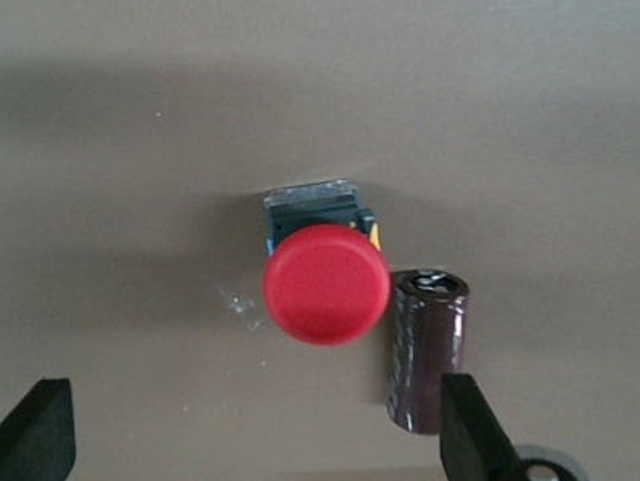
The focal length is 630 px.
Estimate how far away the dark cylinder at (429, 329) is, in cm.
25.3
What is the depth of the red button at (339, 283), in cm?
18.6
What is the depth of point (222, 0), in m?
0.241
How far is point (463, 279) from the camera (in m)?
0.268
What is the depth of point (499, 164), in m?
0.259
